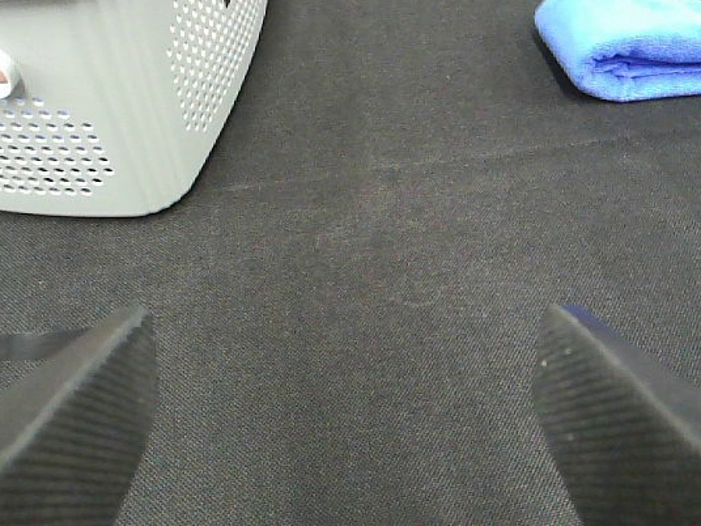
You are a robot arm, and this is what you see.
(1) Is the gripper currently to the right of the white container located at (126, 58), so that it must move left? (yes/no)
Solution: Yes.
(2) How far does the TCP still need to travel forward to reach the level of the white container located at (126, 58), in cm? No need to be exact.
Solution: 26 cm.
